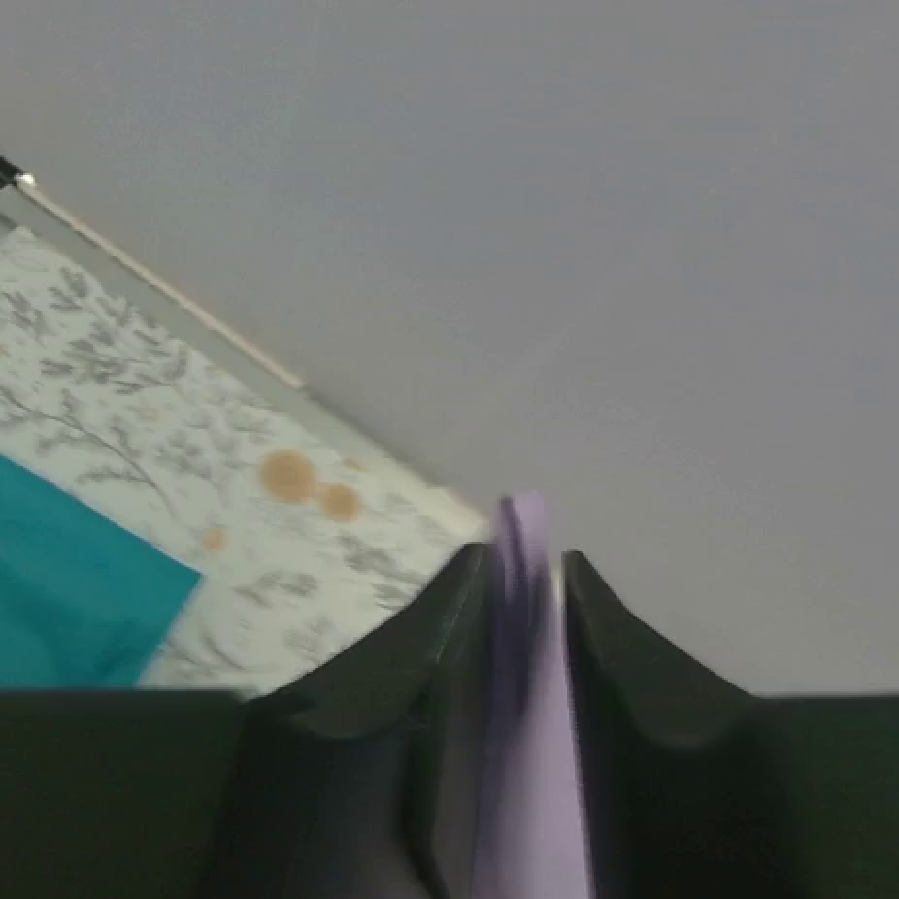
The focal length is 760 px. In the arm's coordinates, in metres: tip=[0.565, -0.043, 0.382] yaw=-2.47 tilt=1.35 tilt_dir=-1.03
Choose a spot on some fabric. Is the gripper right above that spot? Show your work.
Fabric: at (41, 593)
Going straight down, the gripper lands at: (215, 734)
Offset right in the picture ≈ -0.100 m
Offset up in the picture ≈ 0.060 m
Picture right, in the arm's axes = (cos(yaw), sin(yaw)) = (cos(-2.47), sin(-2.47)) = (-0.783, -0.622)
Picture up, in the arm's axes = (-sin(yaw), cos(yaw)) = (0.622, -0.783)
Move = offset right · picture right + offset up · picture up = -0.100 · (-0.783, -0.622) + 0.060 · (0.622, -0.783) = (0.116, 0.015) m
Goal = tip + move = (0.565, -0.043) + (0.116, 0.015) = (0.681, -0.028) m
Length of the move = √(0.116² + 0.015²) = 0.117 m
Lined up (within 0.02 m)? 0.117 ≥ 0.02, so no
